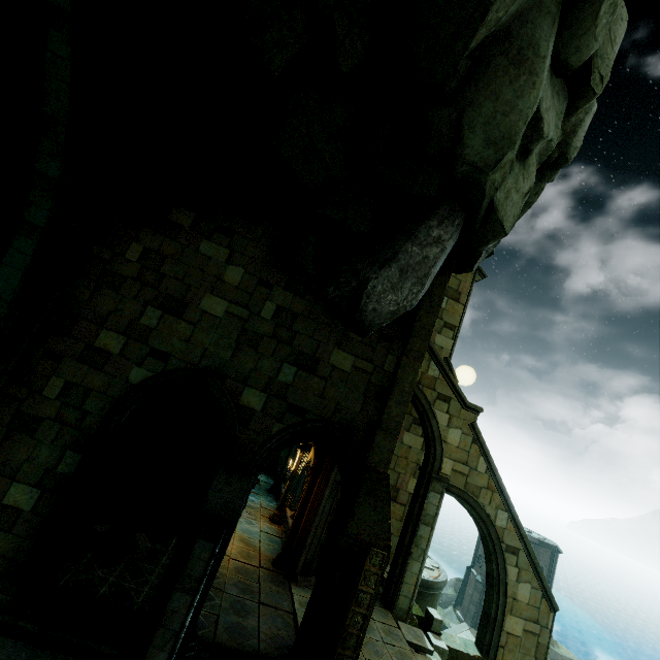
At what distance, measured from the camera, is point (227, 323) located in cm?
755

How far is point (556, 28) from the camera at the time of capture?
7.62 meters

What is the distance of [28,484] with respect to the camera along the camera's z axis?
6.32 m

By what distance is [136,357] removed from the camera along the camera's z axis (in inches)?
278

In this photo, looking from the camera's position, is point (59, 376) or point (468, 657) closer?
point (59, 376)

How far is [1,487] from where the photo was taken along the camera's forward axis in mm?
6230

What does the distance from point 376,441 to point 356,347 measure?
7.40 feet

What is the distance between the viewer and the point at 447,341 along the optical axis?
57.8 ft

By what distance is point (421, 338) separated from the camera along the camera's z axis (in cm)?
833

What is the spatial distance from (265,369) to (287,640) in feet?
21.1

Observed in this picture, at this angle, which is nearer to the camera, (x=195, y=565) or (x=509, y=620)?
(x=195, y=565)

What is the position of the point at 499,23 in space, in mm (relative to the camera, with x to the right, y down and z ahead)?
(3255, -5887, 6332)

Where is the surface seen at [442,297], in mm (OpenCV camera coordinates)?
(2954, -850, 8633)

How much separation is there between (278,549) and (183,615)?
6830 mm

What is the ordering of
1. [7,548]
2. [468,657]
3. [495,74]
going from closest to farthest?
[7,548], [495,74], [468,657]

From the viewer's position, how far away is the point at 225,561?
10062 mm

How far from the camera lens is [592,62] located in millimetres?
8984

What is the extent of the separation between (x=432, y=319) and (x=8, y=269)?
353 inches

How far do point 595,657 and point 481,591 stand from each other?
60.3m

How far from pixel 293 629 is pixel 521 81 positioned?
45.4ft

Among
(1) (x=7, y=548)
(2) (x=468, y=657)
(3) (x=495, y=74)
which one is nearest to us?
(1) (x=7, y=548)

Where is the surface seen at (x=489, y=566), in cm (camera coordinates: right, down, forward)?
(588, 874, 1219)

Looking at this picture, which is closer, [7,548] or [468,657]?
[7,548]
